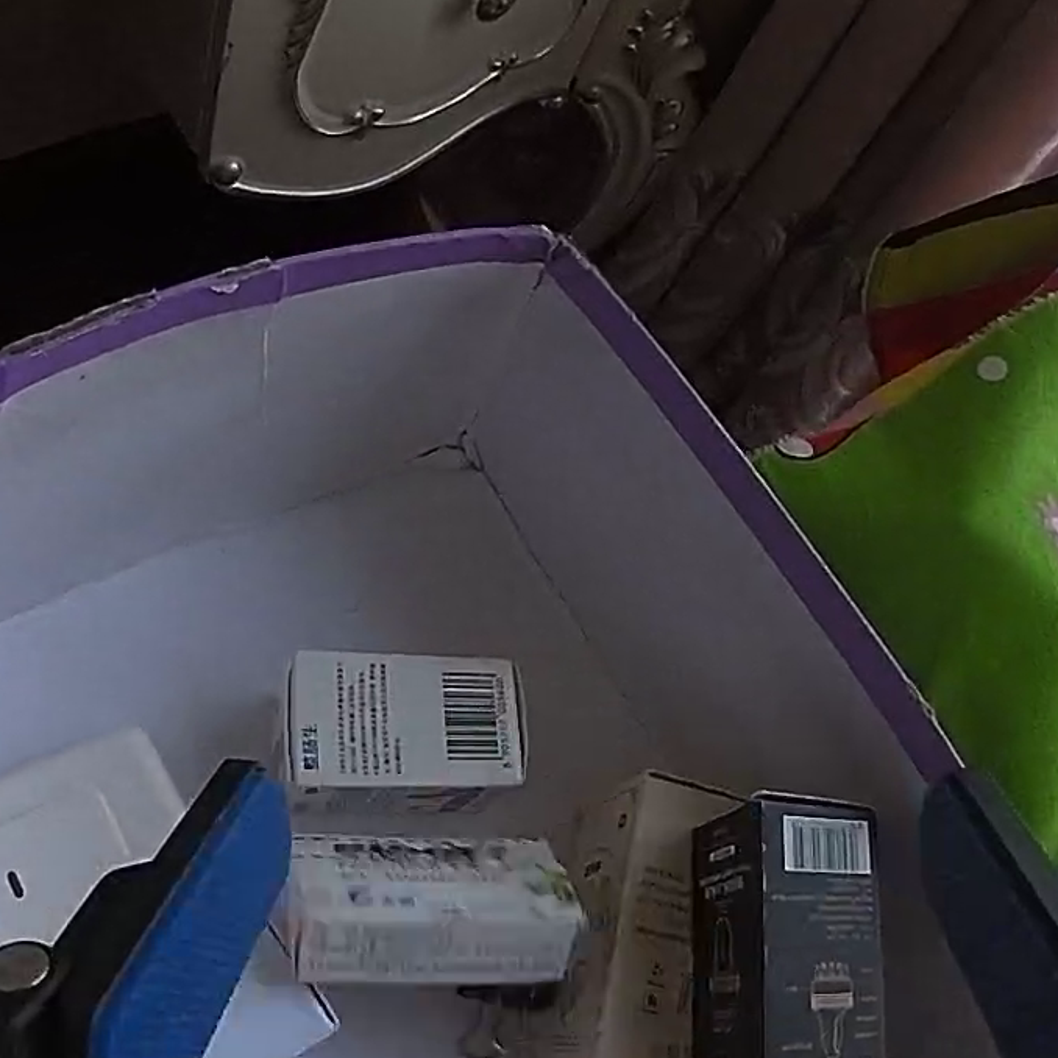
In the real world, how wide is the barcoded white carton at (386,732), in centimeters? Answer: 4.5 centimeters
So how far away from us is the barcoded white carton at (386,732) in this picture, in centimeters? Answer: 26.2 centimeters
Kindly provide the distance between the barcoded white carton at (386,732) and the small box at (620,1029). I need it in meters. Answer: 0.105 meters
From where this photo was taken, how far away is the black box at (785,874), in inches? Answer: 9.1 inches
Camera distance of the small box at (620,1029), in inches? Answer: 9.1 inches
